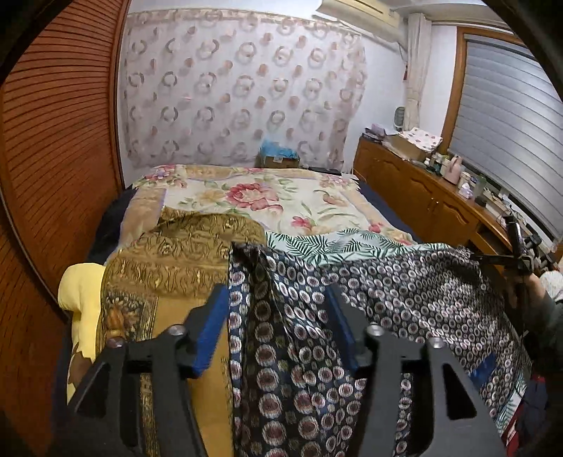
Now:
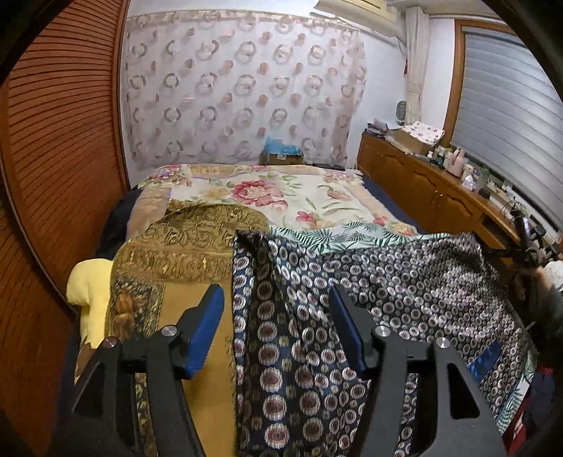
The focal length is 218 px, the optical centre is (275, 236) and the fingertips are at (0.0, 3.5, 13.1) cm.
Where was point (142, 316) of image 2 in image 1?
[134, 335]
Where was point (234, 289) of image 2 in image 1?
[230, 306]
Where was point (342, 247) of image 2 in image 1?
[340, 258]
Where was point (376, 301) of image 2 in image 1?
[374, 316]
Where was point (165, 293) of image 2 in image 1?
[158, 309]
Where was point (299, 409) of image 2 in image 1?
[297, 433]
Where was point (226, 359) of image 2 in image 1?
[222, 380]
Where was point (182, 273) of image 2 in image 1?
[176, 287]
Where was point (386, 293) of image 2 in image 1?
[383, 307]
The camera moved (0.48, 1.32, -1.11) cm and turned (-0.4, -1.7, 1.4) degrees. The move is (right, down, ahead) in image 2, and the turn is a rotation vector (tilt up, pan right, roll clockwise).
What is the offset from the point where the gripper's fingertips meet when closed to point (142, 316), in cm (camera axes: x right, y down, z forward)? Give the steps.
Match in image 1: (134, 335)
Lens distortion: too large to triangulate
Depth by eye ≈ 15.0 cm
Right of the camera ≈ -11.3 cm
Down from the camera ≈ 6.8 cm
From the fingertips = (right, down, depth) − fingertips = (-11.3, 6.8, 15.0) − (0.0, 3.5, 13.1) = (-11.3, 3.3, 1.9) cm
Between the fingers? no
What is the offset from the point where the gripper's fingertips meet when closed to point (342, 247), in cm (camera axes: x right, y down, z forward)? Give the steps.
Match in image 1: (340, 258)
Lens distortion: small
Without the rotation = (340, 258) rotated by (0.4, 1.7, -1.4) degrees = (348, 255)
Shift in y = 255 − 247 = 8 px, too small to triangulate
Depth by eye ≈ 36.5 cm
Right of the camera ≈ 11.7 cm
Down from the camera ≈ 1.9 cm
From the fingertips = (right, down, depth) − fingertips = (11.7, 1.9, 36.5) − (0.0, 3.5, 13.1) = (11.7, -1.6, 23.4) cm
Between the fingers? no
